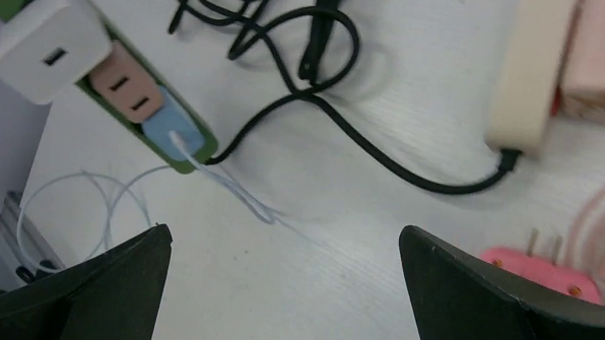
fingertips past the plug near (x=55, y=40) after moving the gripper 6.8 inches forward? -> yes
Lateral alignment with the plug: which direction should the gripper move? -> left
